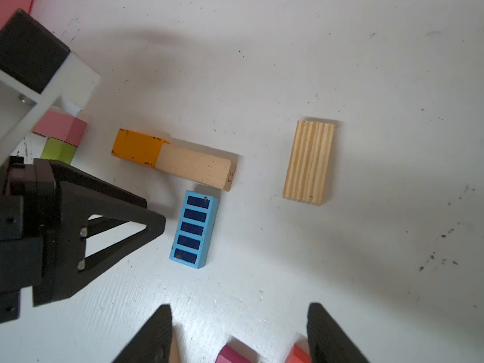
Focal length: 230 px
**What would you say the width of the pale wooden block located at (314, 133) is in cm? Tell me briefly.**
Maybe 2.9 centimeters.

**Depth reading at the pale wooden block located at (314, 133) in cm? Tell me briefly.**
Roughly 18.5 centimeters.

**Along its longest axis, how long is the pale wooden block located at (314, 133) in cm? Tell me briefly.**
Maybe 6.2 centimeters.

